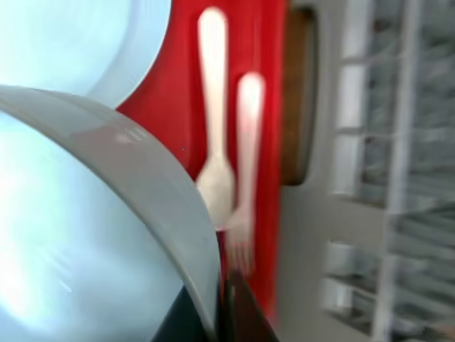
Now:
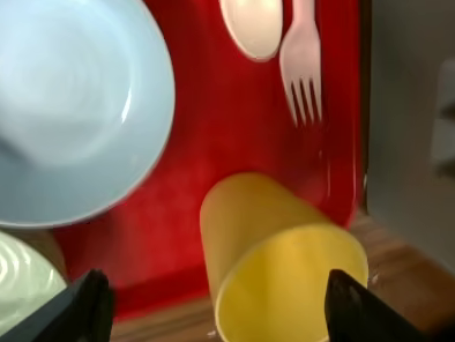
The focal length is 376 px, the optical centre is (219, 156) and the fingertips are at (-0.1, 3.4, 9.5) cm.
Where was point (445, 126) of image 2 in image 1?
[332, 283]
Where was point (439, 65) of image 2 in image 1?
[327, 243]
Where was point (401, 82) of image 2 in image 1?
[301, 249]
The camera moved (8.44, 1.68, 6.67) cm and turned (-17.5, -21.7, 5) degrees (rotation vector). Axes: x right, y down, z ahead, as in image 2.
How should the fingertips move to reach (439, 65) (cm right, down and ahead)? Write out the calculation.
Same point in image 1: (327, 243)
Lens distortion: small
With the camera's turn undone = (327, 243) rotated by (17.5, 21.7, -5) degrees = (509, 113)
Shift in x = 509 - 439 = 70 px
Pixels from centre = 509 - 219 = 290 px
Depth = (focal length * move right - pixels from centre * move ahead) / shift = (376 * 8.44 - 290 * 6.67) / 70 = (3173.44 - 1934.3) / 70 = 1239.14 / 70 = 17.7 cm
Right of the camera = (x - centre x) * depth / focal length = (439 - 219) * 17.7 / 376 = 10.4 cm
Down from the camera = (y - centre y) * depth / focal length = (65 - 156) * 17.7 / 376 = -4.3 cm
Offset = (right, down, depth) - fingertips = (10.4, -4.3, 17.7) - (-0.1, 3.4, 9.5) = (10.5, -7.7, 8.2) cm
Between the fingers? no
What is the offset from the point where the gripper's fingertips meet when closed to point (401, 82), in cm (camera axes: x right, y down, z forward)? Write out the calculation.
Same point in image 1: (301, 249)
Lens distortion: small
With the camera's turn undone = (301, 249) rotated by (17.5, 21.7, -5) degrees = (473, 121)
Shift in x = 473 - 401 = 72 px
Pixels from centre = 473 - 219 = 254 px
Depth = (focal length * move right - pixels from centre * move ahead) / shift = (376 * 8.44 - 254 * 6.67) / 72 = (3173.44 - 1694.18) / 72 = 1479.26 / 72 = 20.5 cm
Right of the camera = (x - centre x) * depth / focal length = (401 - 219) * 20.5 / 376 = 9.9 cm
Down from the camera = (y - centre y) * depth / focal length = (82 - 156) * 20.5 / 376 = -4.0 cm
Offset = (right, down, depth) - fingertips = (9.9, -4.0, 20.5) - (-0.1, 3.4, 9.5) = (10.0, -7.4, 11.0) cm
Between the fingers? no
